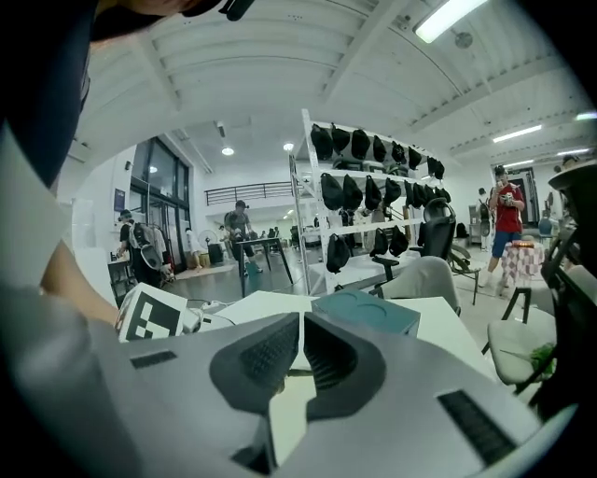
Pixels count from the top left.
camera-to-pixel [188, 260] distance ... 422 cm
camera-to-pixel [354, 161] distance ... 115 cm
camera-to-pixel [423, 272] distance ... 71 cm
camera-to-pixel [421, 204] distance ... 118 cm
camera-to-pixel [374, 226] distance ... 102 cm
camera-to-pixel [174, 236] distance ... 379 cm
